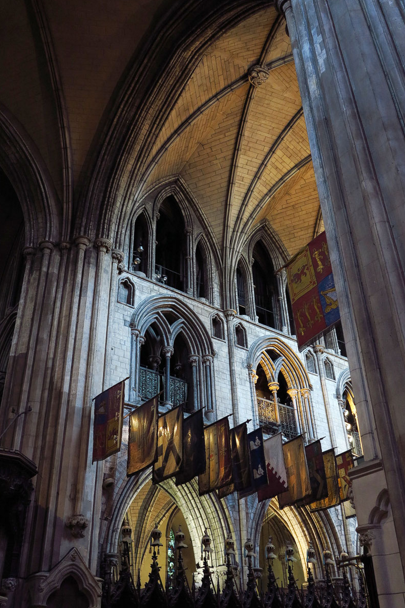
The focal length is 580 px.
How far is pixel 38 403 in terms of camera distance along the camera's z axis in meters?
11.8

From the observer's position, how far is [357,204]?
18.8 feet

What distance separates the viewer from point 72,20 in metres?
14.6

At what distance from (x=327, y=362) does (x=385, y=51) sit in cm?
1362

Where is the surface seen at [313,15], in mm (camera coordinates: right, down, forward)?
(1417, -3675, 7418)

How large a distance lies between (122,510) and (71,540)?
1.85 metres

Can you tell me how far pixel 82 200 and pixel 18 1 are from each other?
492 cm

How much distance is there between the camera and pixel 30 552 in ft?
33.3

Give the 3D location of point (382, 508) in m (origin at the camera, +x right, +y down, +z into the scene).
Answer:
(1.78, 2.03, 5.75)

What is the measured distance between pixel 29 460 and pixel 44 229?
252 inches

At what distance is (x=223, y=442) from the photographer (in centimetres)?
1149

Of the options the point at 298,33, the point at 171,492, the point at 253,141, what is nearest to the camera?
the point at 298,33

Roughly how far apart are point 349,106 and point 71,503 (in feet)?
27.5

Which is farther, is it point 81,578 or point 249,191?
point 249,191

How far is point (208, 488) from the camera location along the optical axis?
11.4 meters

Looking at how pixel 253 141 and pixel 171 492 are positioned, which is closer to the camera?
pixel 171 492

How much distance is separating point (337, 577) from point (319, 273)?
9.50 meters

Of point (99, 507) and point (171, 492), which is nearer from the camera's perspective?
point (99, 507)

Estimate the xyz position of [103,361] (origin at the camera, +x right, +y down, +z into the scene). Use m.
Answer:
(-2.19, 1.26, 12.77)

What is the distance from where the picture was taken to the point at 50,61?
14.8 metres

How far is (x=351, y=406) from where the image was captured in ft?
63.3

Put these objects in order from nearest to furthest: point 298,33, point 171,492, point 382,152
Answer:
point 382,152 < point 298,33 < point 171,492

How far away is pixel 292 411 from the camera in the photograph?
676 inches
